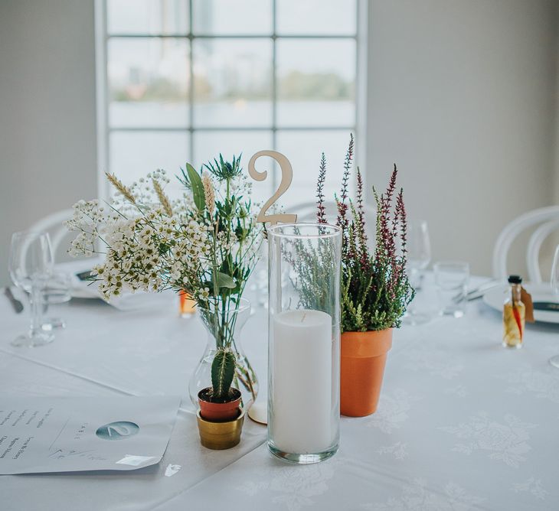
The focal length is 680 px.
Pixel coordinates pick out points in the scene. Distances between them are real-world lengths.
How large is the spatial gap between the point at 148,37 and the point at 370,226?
4.81ft

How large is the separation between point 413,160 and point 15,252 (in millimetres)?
2137

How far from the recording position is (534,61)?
3.03 m

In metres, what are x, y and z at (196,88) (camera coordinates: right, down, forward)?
(-0.40, -0.80, 3.29)

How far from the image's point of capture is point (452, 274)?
163cm

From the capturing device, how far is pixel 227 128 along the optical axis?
131 inches

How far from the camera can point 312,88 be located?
130 inches

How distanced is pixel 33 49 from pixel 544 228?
7.61 ft

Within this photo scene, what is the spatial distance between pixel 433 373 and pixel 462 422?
0.22 meters

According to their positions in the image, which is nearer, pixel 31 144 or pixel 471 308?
pixel 471 308

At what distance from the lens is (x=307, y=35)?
325cm

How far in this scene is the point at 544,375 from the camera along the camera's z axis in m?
1.23

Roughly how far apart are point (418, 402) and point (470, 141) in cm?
225

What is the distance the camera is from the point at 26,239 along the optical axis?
1411 millimetres

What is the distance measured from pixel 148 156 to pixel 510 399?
102 inches

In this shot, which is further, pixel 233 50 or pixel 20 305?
pixel 233 50

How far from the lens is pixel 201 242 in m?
0.90

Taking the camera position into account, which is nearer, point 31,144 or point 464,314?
point 464,314

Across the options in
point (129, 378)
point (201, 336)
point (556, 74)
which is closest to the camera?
point (129, 378)

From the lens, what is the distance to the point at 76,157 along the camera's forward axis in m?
3.17

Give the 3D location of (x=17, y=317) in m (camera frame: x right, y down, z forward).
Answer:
(-0.61, 0.14, 1.61)

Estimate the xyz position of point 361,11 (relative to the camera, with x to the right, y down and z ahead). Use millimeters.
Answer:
(381, -1141, 3201)

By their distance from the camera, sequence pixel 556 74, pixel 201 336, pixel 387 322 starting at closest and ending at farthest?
pixel 387 322 < pixel 201 336 < pixel 556 74
